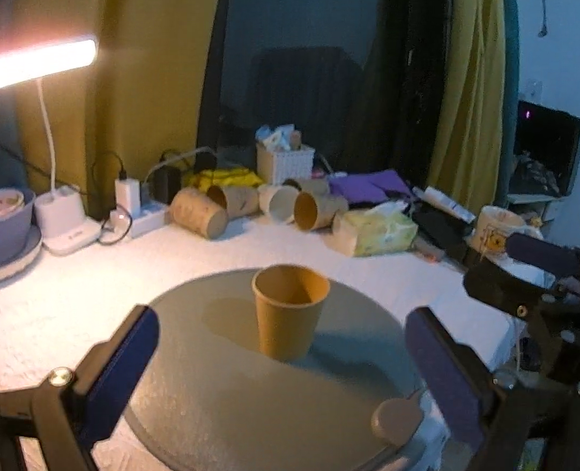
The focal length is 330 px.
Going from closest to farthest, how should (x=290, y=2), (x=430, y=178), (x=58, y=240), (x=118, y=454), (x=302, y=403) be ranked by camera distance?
(x=118, y=454)
(x=302, y=403)
(x=58, y=240)
(x=290, y=2)
(x=430, y=178)

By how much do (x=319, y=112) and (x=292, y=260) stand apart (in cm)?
63.8

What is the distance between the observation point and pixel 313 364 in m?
0.31

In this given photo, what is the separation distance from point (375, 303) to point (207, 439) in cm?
26.8

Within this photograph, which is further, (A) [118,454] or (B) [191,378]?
(B) [191,378]

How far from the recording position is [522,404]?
6.1 centimetres

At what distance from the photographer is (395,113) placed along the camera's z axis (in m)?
1.17

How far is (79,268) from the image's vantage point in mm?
399

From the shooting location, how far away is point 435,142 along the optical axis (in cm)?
111.2

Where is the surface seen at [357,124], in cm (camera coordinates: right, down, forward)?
(25.8, -41.6, 116.9)

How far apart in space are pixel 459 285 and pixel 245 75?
2.042 ft

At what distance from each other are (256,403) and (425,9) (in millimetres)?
1351

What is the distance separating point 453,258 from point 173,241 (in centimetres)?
47.1

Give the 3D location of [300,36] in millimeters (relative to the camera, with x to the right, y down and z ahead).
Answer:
(32, -540, 774)

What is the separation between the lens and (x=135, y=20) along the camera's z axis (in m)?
0.40

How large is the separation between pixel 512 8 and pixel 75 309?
1.60m

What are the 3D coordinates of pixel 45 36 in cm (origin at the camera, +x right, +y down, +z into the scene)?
(-34.9, -28.1, 30.4)

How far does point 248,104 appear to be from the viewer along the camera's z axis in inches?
28.87

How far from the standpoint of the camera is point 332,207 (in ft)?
1.88

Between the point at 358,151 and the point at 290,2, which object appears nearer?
the point at 290,2

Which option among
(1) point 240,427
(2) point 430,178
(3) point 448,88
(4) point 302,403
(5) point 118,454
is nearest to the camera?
(5) point 118,454

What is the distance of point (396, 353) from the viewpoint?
12.82 inches

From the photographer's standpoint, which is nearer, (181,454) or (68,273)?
(181,454)
